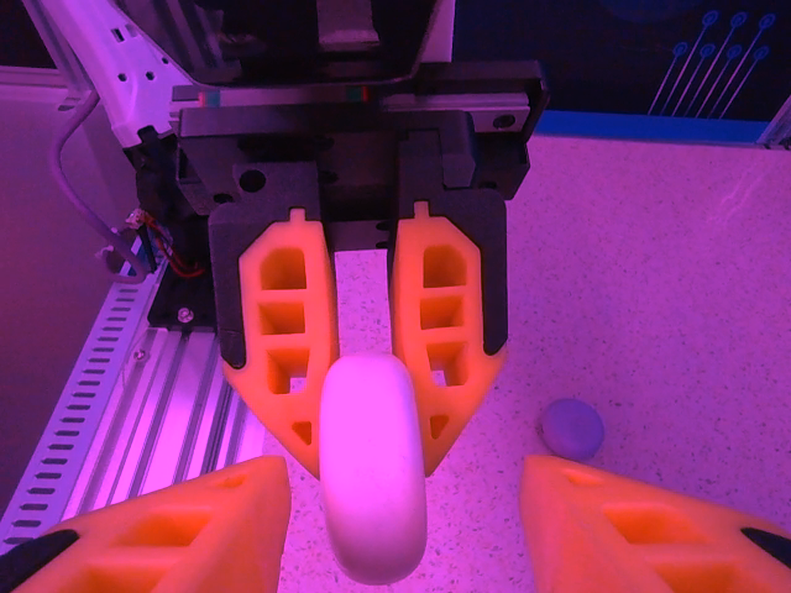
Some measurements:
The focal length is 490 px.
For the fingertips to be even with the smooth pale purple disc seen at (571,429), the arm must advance 228 mm.
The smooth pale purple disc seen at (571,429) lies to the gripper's right.
